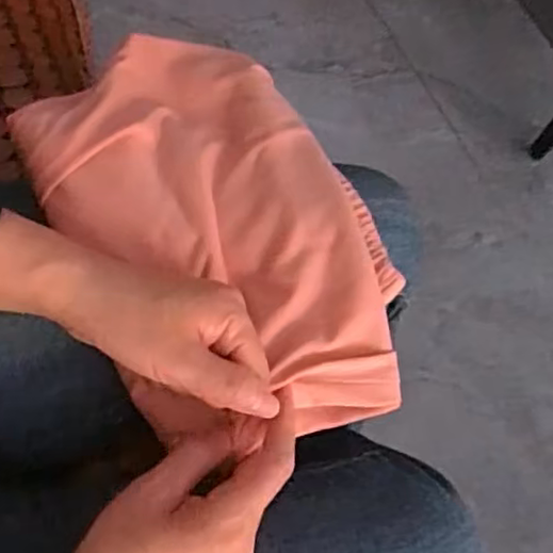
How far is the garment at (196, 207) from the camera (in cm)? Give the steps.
Opposite edges: (116, 52), (387, 414)
Actual size ≈ 25.9 cm
Size in the image = sqrt((387 - 116)^2 + (414 - 52)^2) = 452 px
Focal length ≈ 690 px
Distance from the camera = focal length * actual size / size in the image = 690 * 25.9 / 452 = 39.5 cm
